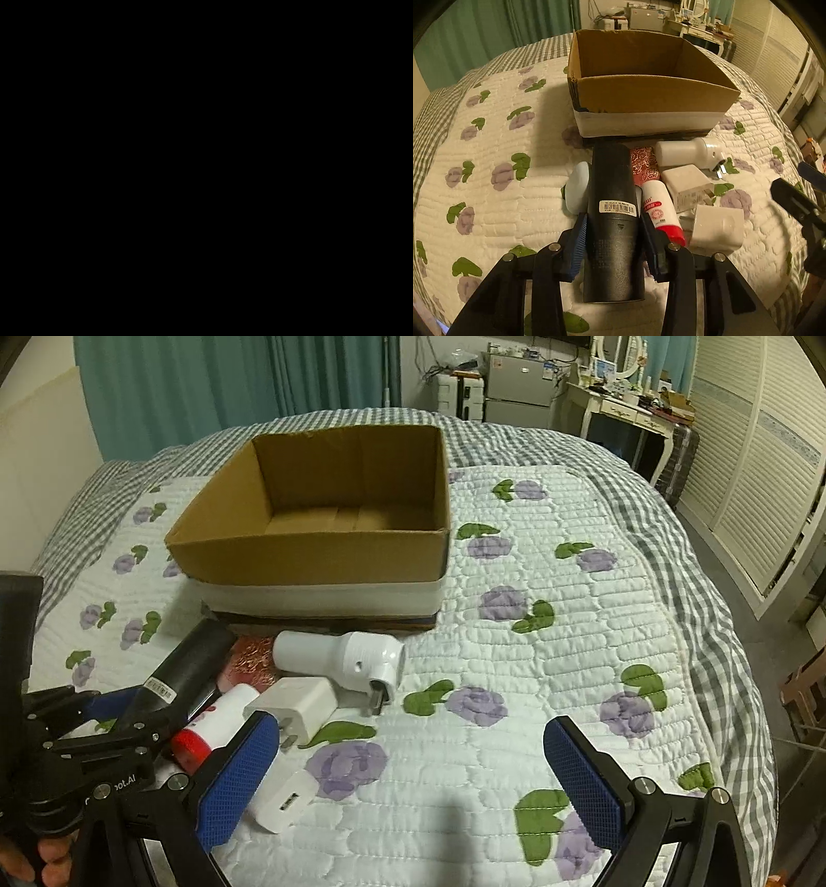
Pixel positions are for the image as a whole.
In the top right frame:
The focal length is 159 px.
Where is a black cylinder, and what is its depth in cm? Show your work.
Pixel: (613, 222)
Opposite edges: (587, 222), (639, 222)
Span in pixels = 639 - 587 = 52 px
Physical span ≈ 3.6 cm
Distance = focal length * physical span / span in pixels = 159 * 3.6 / 52 = 11.0 cm
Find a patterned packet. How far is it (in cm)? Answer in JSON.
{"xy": [644, 165], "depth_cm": 19.3}
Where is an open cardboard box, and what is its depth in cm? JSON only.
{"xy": [645, 103], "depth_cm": 14.7}
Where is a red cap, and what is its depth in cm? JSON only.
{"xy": [673, 235], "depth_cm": 11.0}
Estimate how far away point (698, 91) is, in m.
0.137
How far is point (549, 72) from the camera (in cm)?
28.2
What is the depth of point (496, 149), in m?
0.203
